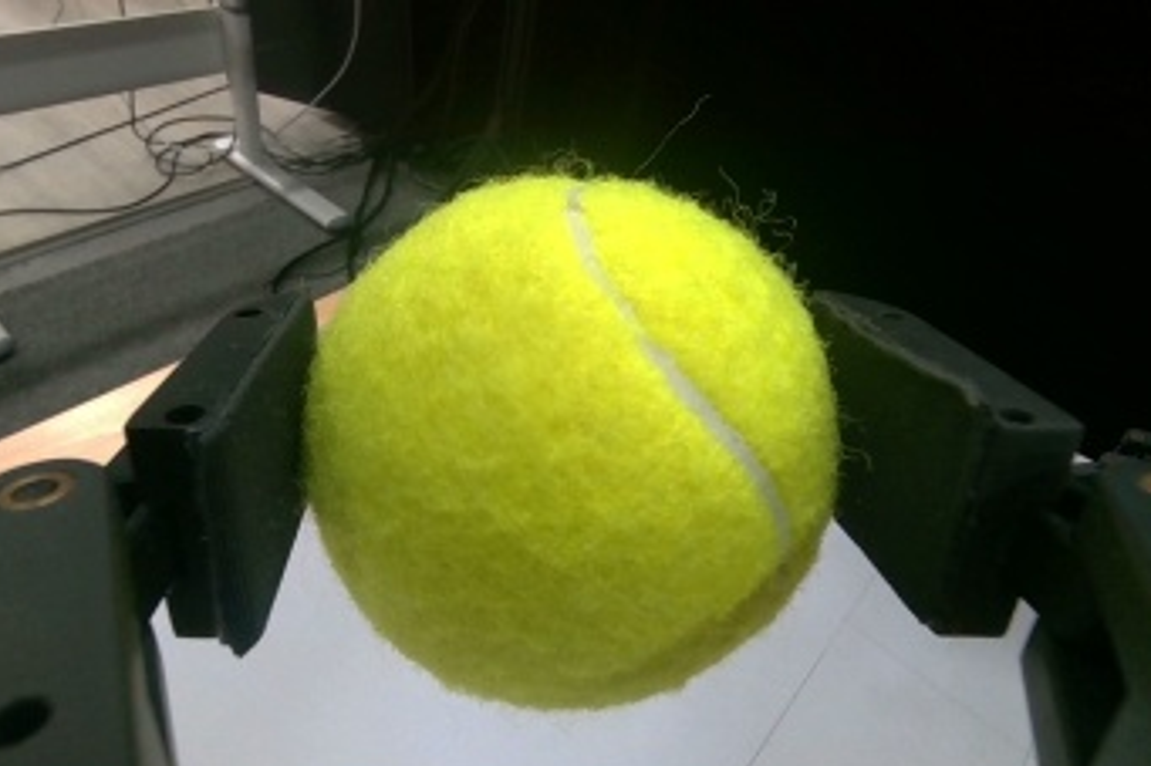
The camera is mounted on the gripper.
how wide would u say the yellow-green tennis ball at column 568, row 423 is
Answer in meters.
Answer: about 0.067 m
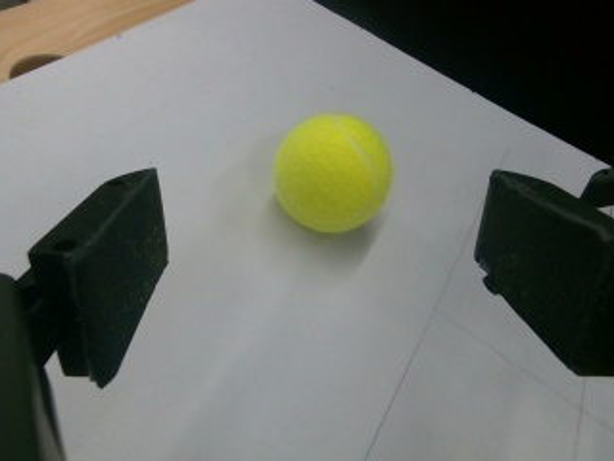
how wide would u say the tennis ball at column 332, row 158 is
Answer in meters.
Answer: about 0.061 m
